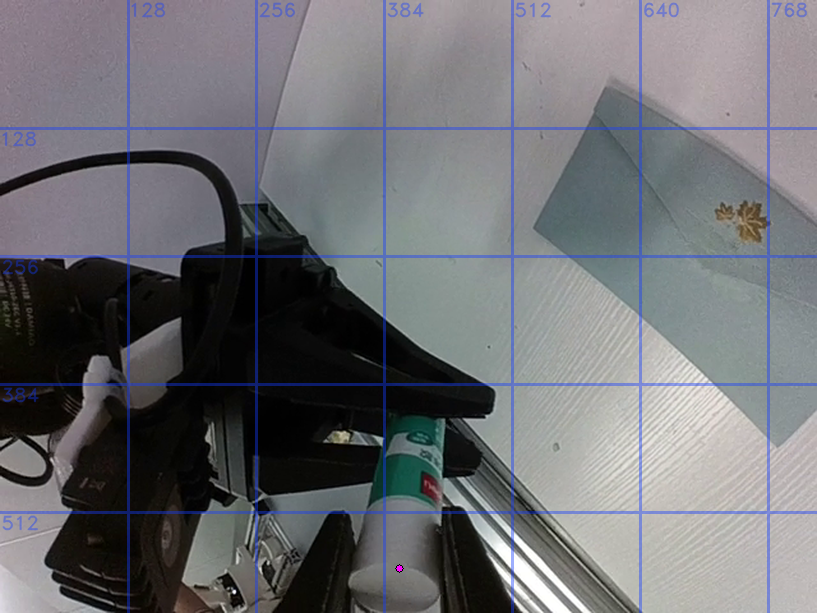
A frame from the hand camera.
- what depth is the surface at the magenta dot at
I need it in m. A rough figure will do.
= 0.08
